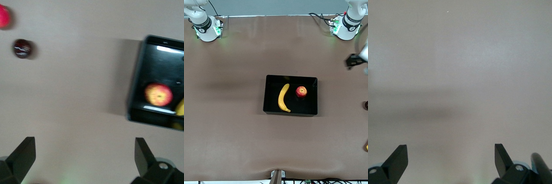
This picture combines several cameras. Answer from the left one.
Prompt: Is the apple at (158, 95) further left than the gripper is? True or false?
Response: false

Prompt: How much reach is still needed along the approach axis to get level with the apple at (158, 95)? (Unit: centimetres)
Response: 32.8

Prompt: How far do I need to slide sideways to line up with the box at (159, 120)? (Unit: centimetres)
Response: right 20.8

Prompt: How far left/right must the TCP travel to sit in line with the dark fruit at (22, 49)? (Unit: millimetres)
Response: left 213

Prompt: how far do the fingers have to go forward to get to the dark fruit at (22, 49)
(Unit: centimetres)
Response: 35.9

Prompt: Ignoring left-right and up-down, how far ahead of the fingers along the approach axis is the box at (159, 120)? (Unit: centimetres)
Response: 35.3

